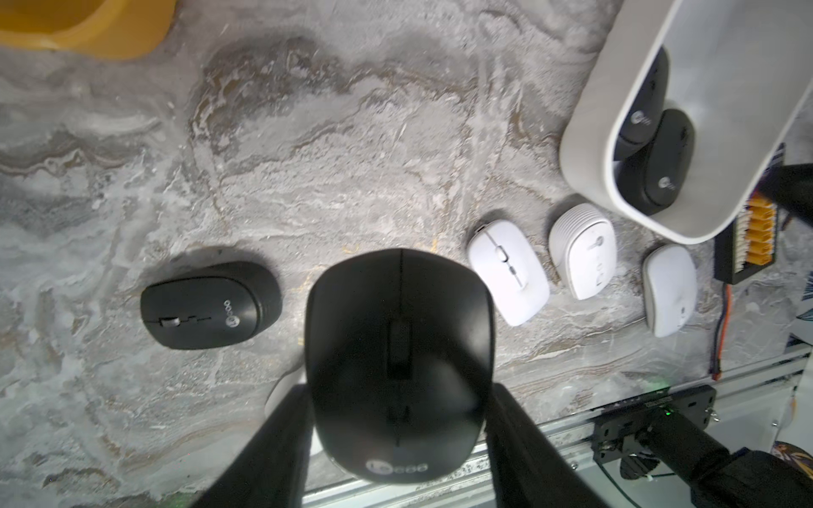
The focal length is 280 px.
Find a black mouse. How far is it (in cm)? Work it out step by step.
Location: (399, 314)
Edge pixels: (399, 249), (399, 483)
Span in the image = 483 - 249 = 234 px
Physical span: about 7.0 cm
Depth = focal length * physical span / span in the image = 280 * 7.0 / 234 = 8.4 cm
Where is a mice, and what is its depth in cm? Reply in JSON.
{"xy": [636, 133], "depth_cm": 24.7}
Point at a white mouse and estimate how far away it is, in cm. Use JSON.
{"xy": [504, 260], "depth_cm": 25.8}
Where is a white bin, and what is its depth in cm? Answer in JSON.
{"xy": [738, 46], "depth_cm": 25.1}
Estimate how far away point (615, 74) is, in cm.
22.2
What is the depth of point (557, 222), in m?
0.28
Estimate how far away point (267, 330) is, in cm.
25.0
